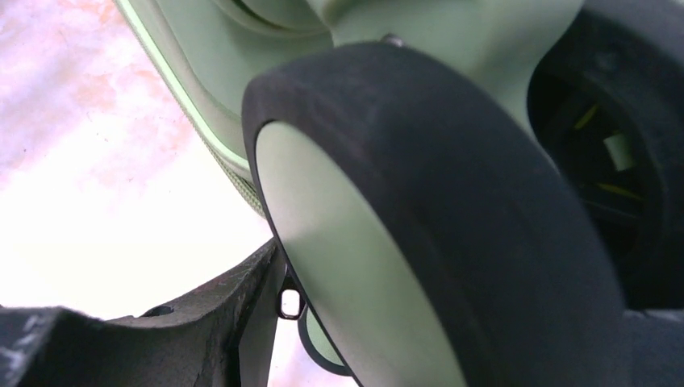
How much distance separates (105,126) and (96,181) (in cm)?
4.5

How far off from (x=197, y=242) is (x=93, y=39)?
0.664 feet

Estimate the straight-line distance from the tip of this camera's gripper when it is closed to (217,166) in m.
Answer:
0.147

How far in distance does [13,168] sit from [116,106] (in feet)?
0.269

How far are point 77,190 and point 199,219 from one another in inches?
3.61

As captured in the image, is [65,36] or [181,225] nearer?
[181,225]

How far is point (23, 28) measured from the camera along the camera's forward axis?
289mm

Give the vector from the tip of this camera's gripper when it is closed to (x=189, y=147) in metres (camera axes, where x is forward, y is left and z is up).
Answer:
(0.113, 0.112, 0.057)

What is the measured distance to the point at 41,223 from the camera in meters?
0.238

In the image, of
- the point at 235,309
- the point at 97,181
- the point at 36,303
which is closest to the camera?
the point at 235,309

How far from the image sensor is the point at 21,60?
0.279 metres

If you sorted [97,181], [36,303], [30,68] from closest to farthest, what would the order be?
[36,303] < [97,181] < [30,68]

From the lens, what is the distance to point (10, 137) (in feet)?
0.845

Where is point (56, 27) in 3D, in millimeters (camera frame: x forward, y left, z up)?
(291, 241, 142)

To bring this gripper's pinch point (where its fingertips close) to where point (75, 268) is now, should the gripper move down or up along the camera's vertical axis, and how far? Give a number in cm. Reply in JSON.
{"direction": "down", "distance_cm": 2.8}

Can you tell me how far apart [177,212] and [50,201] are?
90 mm

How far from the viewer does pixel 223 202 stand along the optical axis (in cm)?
24.9

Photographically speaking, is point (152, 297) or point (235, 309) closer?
point (235, 309)

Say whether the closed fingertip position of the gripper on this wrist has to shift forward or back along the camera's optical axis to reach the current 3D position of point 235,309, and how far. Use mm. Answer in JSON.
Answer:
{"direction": "back", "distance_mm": 74}

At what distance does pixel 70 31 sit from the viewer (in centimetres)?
29.1

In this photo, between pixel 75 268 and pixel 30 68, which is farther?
pixel 30 68

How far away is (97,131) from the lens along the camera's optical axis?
26.3 centimetres

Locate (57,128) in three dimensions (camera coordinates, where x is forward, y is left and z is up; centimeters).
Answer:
(26.2, 21.7, 5.1)

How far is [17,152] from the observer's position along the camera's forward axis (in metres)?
0.254

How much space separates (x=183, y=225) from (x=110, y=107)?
0.117 meters

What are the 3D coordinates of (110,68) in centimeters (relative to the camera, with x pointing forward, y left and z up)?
(28.1, 18.9, 10.4)

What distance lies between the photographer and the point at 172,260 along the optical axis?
23.5 cm
